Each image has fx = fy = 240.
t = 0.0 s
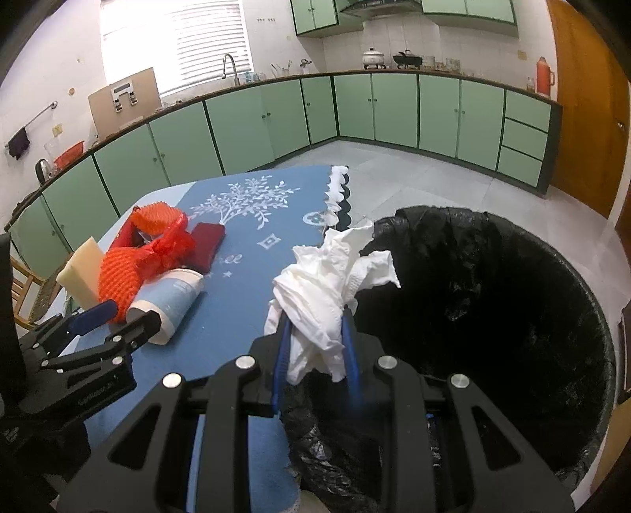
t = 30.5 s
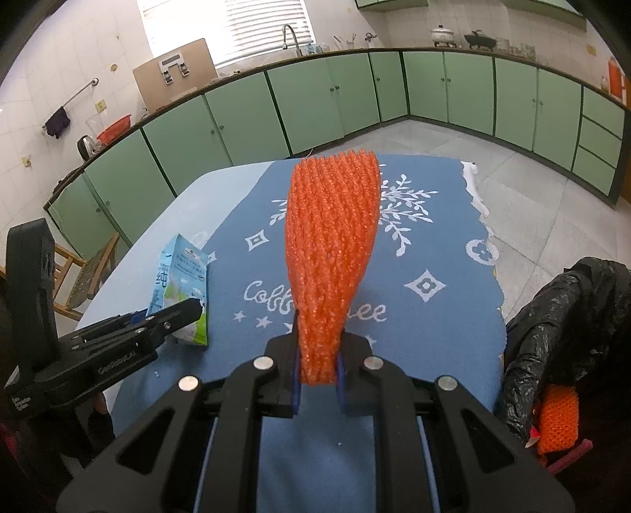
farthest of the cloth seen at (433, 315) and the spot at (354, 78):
spot at (354, 78)
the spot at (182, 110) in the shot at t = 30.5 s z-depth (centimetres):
106.7
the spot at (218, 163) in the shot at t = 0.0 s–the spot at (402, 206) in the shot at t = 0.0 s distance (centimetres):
132.6
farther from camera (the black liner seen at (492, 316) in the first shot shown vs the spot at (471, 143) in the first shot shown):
spot at (471, 143) in the first shot shown
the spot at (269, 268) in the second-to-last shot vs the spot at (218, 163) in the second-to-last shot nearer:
spot at (269, 268) in the second-to-last shot
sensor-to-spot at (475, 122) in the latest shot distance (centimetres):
141.8
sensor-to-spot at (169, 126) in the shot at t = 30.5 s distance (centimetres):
107.7
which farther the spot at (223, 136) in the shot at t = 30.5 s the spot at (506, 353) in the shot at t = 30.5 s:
spot at (223, 136) in the shot at t = 30.5 s
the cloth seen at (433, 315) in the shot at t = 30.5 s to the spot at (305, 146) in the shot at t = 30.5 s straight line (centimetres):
172.6
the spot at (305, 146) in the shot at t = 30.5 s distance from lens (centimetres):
164.4
